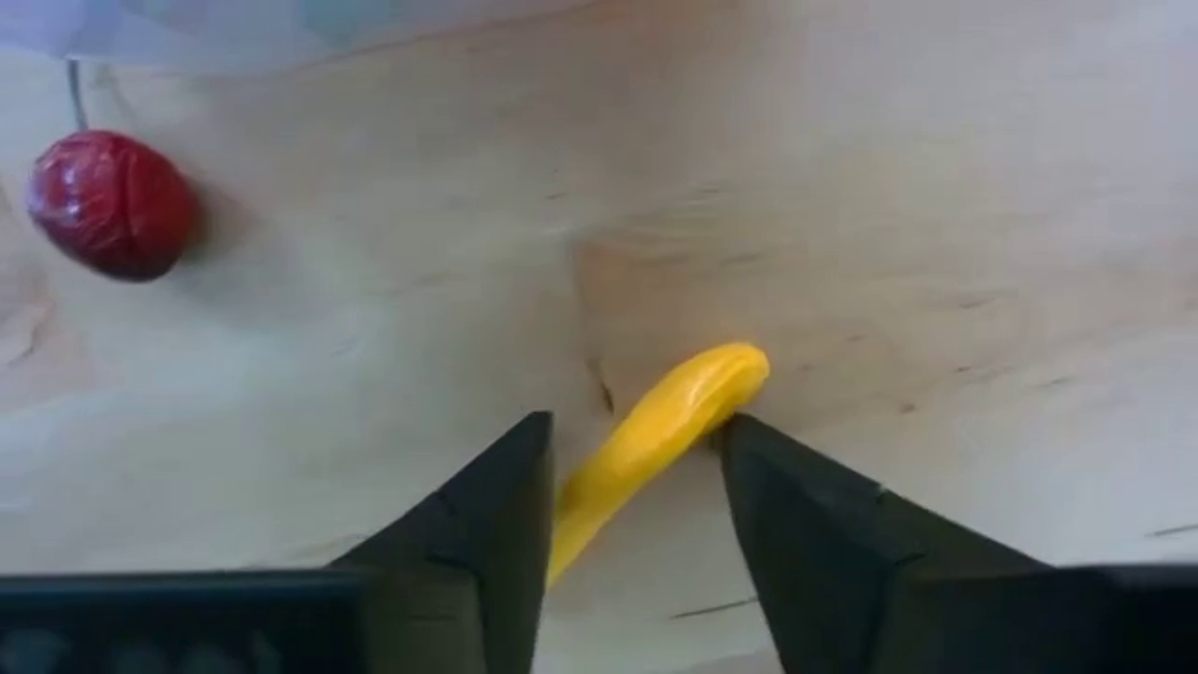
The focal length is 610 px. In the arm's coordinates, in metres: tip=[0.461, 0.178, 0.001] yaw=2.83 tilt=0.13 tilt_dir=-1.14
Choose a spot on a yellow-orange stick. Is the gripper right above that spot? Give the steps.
Yellow-orange stick: pixel (659, 435)
Where the gripper would land: (656, 439)
Error right in the image: about 0.001 m
Error up in the image: about 0.004 m
Image right, in the arm's axes = (cos(yaw), sin(yaw)) = (cos(2.83), sin(2.83)) = (-0.952, 0.307)
Image up, in the arm's axes = (-sin(yaw), cos(yaw)) = (-0.307, -0.952)
Move = error right * image right + error up * image up = 0.001 * (-0.952, 0.307) + 0.004 * (-0.307, -0.952) = (-0.002, -0.004) m
New position = tip + move = (0.461, 0.178) + (-0.002, -0.004) = (0.459, 0.174) m
Distance to move = sqrt((-0.002)^2 + (-0.004)^2) = 0.004 m
Lined up (within 0.02 m)? 0.004 < 0.02, so yes
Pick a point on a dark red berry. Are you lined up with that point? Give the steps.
Dark red berry: pixel (113, 203)
Where the gripper would land: (656, 439)
Error right in the image: about -0.084 m
Error up in the image: about 0.041 m
Image right, in the arm's axes = (cos(yaw), sin(yaw)) = (cos(2.83), sin(2.83)) = (-0.952, 0.307)
Image up, in the arm's axes = (-sin(yaw), cos(yaw)) = (-0.307, -0.952)
Move = error right * image right + error up * image up = -0.084 * (-0.952, 0.307) + 0.041 * (-0.307, -0.952) = (0.067, -0.065) m
New position = tip + move = (0.461, 0.178) + (0.067, -0.065) = (0.528, 0.113) m
Distance to move = sqrt(0.067^2 + (-0.065)^2) = 0.093 m
Lined up (within 0.02 m)? 0.093 >= 0.02, so no
